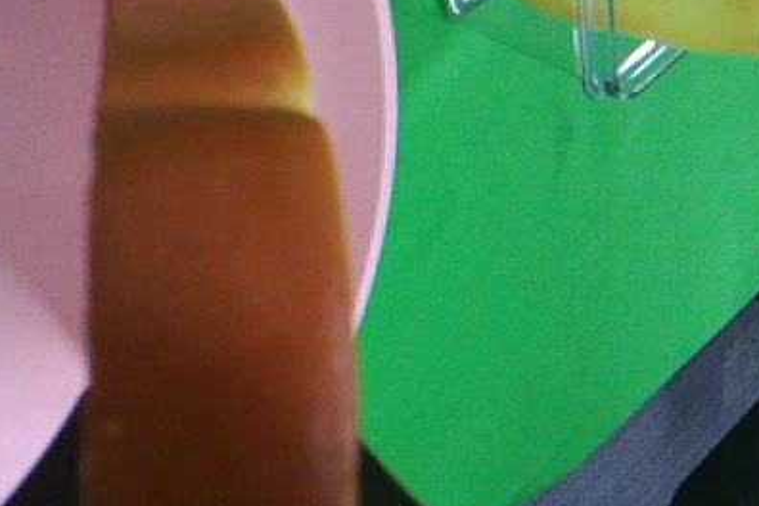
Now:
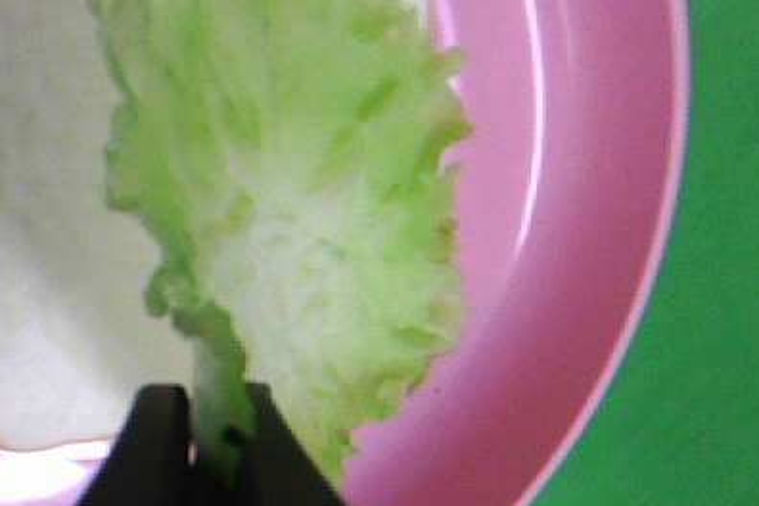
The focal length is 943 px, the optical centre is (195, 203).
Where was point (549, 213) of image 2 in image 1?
hidden
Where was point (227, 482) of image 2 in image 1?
on the gripper
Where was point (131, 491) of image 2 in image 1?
on the gripper
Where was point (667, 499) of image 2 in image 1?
out of view
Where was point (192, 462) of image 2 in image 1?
on the gripper
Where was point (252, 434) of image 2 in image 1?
on the gripper
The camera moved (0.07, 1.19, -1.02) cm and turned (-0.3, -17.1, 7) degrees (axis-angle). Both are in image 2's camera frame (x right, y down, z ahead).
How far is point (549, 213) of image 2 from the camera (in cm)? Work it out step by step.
In image 1: hidden, so can't triangulate
Estimated depth ~ 20.9 cm
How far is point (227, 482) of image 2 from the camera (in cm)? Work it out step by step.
In image 1: it moves with the camera, so can't triangulate
Estimated depth ~ 9.6 cm
